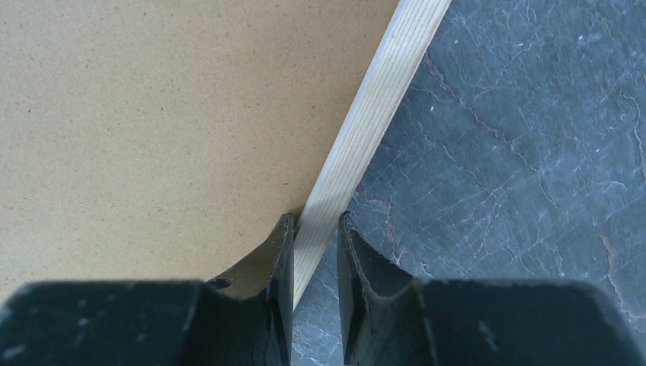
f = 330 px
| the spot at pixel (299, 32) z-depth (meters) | 0.128 |
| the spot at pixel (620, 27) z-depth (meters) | 0.144 |
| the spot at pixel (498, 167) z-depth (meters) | 0.165 |
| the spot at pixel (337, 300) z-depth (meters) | 0.189 |
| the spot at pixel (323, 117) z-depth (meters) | 0.141 |
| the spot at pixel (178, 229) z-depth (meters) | 0.155 |
